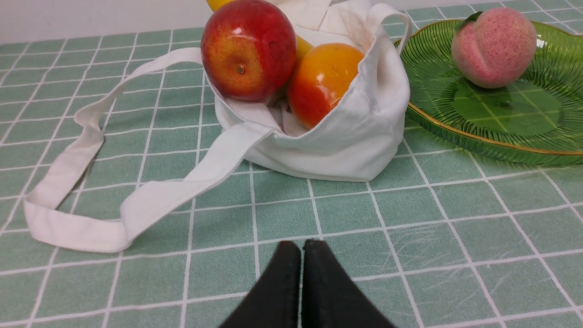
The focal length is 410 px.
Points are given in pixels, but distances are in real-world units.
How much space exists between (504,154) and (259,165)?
0.197 m

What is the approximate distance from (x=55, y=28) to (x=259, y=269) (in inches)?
18.99

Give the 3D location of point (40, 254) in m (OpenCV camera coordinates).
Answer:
(-0.180, 0.061, 0.294)

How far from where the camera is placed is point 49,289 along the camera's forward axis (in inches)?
10.72

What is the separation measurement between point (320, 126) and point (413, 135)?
143 mm

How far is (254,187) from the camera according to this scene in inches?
13.25

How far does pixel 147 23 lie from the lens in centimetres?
57.2

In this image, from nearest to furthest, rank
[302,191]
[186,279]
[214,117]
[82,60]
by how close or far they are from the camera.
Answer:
1. [186,279]
2. [302,191]
3. [214,117]
4. [82,60]

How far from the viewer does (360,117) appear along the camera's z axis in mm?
277

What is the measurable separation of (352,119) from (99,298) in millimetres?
202

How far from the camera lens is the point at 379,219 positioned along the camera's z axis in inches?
12.14

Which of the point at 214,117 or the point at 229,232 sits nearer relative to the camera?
the point at 229,232

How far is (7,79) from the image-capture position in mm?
486

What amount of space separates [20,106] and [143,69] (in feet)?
0.600

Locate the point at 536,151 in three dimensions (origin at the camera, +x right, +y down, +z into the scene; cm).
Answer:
(18.0, -1.3, 30.7)

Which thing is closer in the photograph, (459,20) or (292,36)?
(292,36)

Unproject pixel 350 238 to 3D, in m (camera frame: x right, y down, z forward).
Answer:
(0.042, 0.050, 0.296)

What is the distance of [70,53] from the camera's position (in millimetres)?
533

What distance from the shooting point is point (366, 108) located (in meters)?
0.275

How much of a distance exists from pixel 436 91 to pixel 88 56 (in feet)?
1.396

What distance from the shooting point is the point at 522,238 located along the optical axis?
0.961ft

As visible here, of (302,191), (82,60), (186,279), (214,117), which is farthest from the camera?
(82,60)

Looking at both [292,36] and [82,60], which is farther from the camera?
[82,60]
